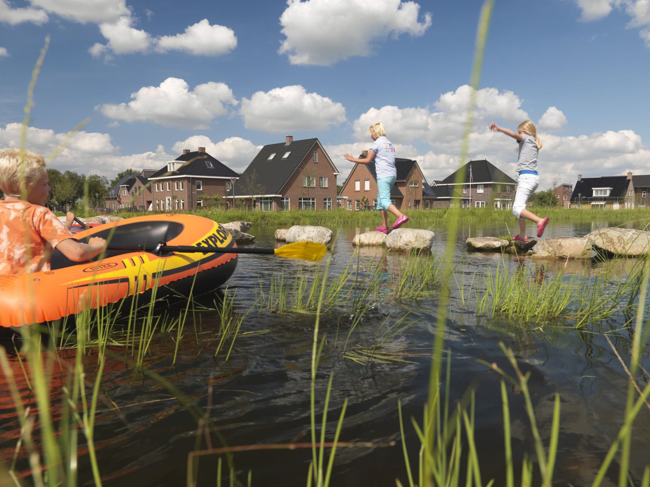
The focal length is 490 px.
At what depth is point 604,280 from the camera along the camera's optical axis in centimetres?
412

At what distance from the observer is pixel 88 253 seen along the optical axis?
3.12 m

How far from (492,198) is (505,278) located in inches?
99.9

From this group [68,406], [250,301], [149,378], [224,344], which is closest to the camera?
[68,406]

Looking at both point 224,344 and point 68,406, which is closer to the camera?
point 68,406

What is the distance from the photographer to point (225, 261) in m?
5.29

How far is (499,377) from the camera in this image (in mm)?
2784

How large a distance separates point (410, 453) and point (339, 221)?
64.6 feet

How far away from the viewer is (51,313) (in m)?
3.72

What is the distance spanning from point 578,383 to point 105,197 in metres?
2.59

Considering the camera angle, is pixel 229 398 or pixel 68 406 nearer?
pixel 68 406

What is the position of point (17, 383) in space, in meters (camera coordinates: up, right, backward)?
(-0.84, -1.80, -3.06)

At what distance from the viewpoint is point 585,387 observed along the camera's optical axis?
2.57 m

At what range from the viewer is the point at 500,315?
4.02m

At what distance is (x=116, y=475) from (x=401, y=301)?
3288mm

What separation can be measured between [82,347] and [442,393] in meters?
1.82

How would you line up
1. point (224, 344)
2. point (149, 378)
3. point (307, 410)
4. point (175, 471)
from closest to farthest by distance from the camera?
point (175, 471) → point (307, 410) → point (149, 378) → point (224, 344)

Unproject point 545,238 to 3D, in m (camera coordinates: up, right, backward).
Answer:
(0.10, 4.53, -9.73)

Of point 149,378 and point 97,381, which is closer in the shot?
point 97,381

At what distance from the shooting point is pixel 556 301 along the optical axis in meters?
3.92

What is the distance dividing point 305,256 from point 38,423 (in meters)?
2.00

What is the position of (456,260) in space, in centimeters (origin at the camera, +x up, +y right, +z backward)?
(-28, 210, -761)

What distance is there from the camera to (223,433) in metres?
2.32
